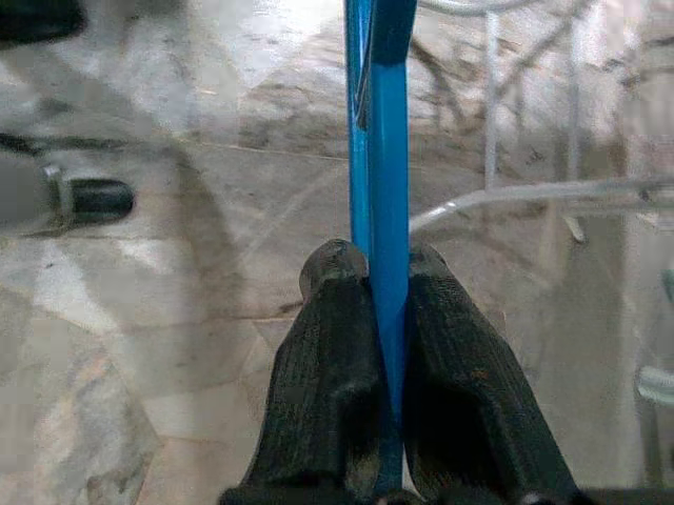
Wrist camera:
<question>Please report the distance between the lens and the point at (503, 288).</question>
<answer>Looks like 92.3 centimetres.</answer>
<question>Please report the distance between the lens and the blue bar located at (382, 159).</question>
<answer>Looks like 6.4 centimetres.</answer>
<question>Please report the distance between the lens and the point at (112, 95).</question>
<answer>Looks like 64.3 centimetres.</answer>
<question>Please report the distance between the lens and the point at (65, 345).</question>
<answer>Looks like 65.3 centimetres.</answer>
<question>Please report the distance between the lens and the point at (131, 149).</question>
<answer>Looks like 65.7 centimetres.</answer>
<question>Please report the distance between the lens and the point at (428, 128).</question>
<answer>Looks like 83.7 centimetres.</answer>
